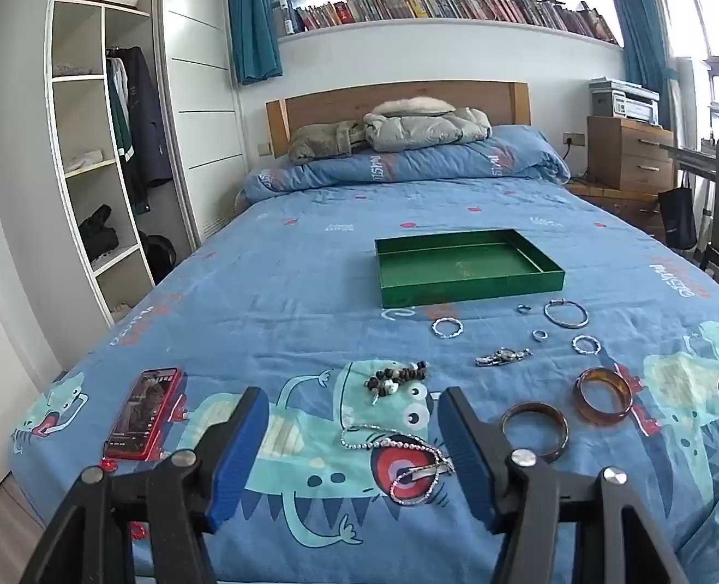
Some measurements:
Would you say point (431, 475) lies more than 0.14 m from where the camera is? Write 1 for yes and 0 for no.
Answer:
1
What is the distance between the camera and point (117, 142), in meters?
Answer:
approx. 0.996 m
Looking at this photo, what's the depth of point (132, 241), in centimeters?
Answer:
approx. 114.3 cm
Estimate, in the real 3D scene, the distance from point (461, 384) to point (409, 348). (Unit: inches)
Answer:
approx. 3.4 in
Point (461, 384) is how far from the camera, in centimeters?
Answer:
approx. 34.7 cm
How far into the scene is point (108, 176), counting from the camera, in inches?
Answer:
approx. 39.9 in
